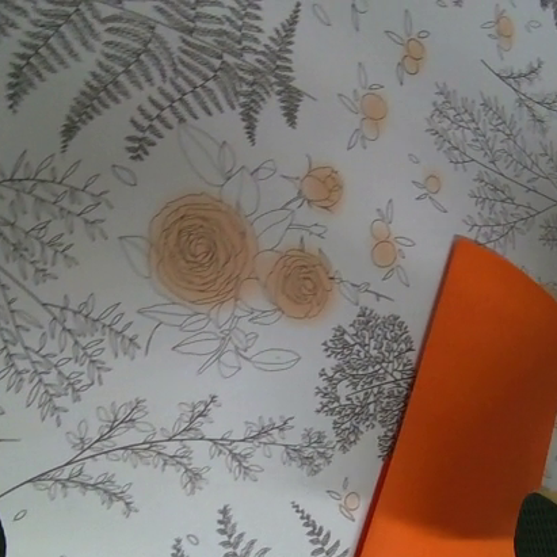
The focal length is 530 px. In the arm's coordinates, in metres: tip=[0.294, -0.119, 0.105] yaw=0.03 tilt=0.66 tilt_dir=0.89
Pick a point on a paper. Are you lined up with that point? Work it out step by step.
Paper: at (473, 434)
Going straight down, the gripper lands at: (131, 439)
Offset right in the image: about 0.157 m
Offset up in the image: about -0.012 m
Image right, in the arm's axes = (cos(yaw), sin(yaw)) = (cos(0.03), sin(0.03)) = (1.000, 0.030)
Image up, in the arm's axes = (-sin(yaw), cos(yaw)) = (-0.030, 1.000)
Move = offset right * image right + offset up * image up = 0.157 * (1.000, 0.030) + (-0.012) * (-0.030, 1.000) = (0.157, -0.007) m
New position = tip + move = (0.294, -0.119) + (0.157, -0.007) = (0.451, -0.126) m
Length of the move = sqrt(0.157^2 + (-0.007)^2) = 0.157 m
Lined up (within 0.02 m)? 0.157 >= 0.02, so no
